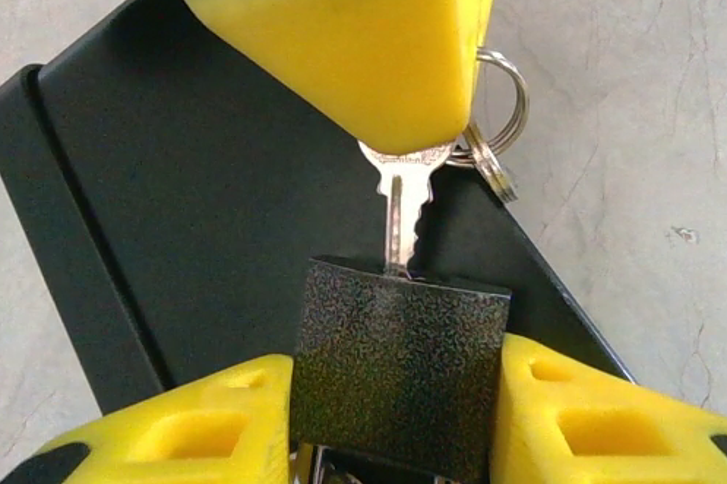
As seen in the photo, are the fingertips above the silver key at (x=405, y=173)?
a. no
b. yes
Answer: a
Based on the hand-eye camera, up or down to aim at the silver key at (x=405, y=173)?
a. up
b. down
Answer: a
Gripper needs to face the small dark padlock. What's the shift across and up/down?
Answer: right by 0.0 inches and up by 0.4 inches
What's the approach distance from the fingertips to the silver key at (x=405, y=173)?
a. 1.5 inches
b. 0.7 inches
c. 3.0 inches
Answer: b
